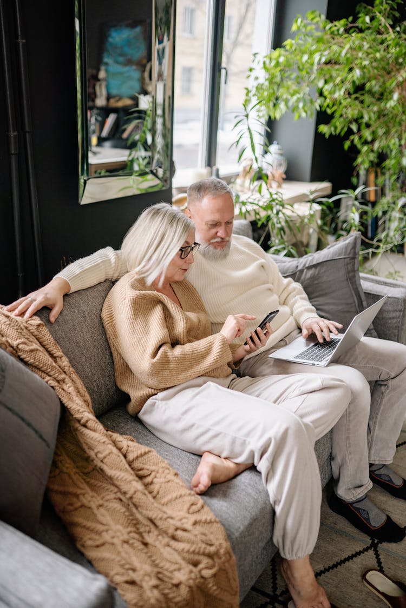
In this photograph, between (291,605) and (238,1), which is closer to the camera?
(291,605)

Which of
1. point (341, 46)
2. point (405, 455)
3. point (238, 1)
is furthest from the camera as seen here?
point (238, 1)

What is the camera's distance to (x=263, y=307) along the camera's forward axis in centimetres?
206

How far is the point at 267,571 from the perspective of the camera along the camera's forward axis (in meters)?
1.64

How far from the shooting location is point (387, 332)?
2.23 m

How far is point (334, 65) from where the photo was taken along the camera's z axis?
3242 millimetres

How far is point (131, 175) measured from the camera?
242 cm

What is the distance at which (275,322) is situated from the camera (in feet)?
6.73

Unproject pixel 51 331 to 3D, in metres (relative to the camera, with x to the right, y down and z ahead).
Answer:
(-0.46, 0.08, 1.55)

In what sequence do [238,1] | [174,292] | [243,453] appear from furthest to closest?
[238,1] → [174,292] → [243,453]

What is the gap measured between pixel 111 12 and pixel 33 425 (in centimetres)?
175

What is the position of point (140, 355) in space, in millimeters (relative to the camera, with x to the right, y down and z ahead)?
(-187, 155, 1544)

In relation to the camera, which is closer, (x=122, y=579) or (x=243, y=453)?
(x=122, y=579)

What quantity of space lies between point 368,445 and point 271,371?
0.51m

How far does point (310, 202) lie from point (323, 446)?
182 centimetres

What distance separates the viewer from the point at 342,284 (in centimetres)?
224

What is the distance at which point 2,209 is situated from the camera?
184cm

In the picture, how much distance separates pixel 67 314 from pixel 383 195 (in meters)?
3.99

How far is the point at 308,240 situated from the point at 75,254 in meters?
1.82

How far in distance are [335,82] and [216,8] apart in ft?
3.19

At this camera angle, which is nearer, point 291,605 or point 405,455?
point 291,605

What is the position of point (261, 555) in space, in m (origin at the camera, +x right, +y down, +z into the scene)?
(0.16, 0.68, 1.39)

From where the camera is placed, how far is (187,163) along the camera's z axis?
366 cm
